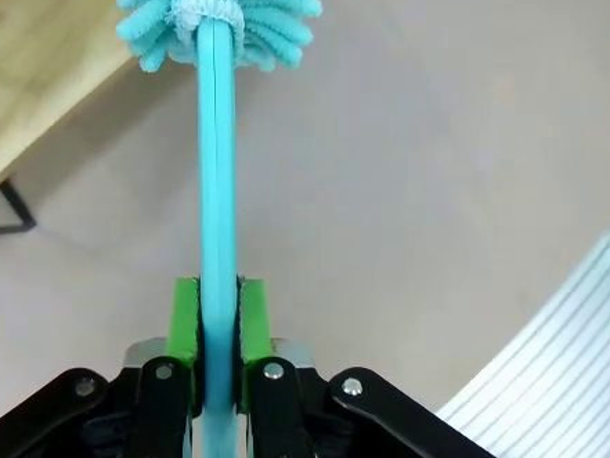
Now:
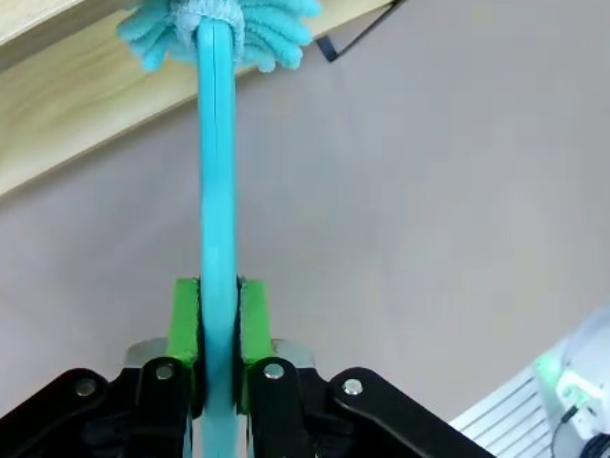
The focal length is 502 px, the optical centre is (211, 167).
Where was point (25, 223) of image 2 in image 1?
[99, 177]
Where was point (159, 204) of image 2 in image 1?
hidden
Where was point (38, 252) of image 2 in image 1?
[116, 202]
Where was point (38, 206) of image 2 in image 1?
[108, 158]
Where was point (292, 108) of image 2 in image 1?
[326, 14]
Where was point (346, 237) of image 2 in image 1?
[407, 120]
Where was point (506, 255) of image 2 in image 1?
[560, 111]
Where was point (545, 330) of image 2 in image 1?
out of view
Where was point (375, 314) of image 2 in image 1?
[455, 190]
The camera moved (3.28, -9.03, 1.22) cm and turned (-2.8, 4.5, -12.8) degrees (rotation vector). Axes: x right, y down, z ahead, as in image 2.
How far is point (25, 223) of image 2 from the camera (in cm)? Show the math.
Match in image 1: (99, 177)
Lens distortion: too large to triangulate
Estimated depth ≈ 43.0 cm
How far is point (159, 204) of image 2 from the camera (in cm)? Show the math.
Match in image 1: hidden, so can't triangulate
Estimated depth ≈ 43.4 cm
